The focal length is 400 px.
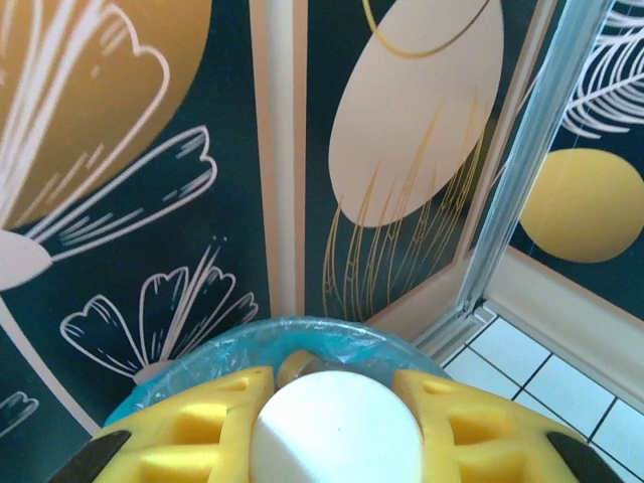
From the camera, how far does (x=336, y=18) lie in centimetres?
26.7

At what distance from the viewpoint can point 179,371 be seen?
29.1cm

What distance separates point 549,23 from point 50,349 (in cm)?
58.1

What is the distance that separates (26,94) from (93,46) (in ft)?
0.121

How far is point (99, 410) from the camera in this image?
312 millimetres

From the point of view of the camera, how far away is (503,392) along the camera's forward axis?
597 mm

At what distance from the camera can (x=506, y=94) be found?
1.572ft

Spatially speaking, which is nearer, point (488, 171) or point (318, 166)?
point (318, 166)

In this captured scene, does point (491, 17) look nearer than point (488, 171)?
Yes

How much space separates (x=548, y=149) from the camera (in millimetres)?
568

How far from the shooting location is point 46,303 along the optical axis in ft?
0.782

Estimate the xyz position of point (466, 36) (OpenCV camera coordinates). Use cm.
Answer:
(13.7, -19.4, 37.1)

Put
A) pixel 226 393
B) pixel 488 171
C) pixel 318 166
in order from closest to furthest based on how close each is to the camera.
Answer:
pixel 226 393
pixel 318 166
pixel 488 171

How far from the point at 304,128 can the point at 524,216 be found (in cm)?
48.5

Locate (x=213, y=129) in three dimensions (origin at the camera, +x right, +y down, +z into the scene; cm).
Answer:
(-6.7, -7.2, 25.1)

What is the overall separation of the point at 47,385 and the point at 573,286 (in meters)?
0.687

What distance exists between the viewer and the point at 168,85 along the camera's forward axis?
21.8 centimetres

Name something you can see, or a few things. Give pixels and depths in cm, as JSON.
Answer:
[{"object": "metal post", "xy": [523, 171], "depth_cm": 59.0}]
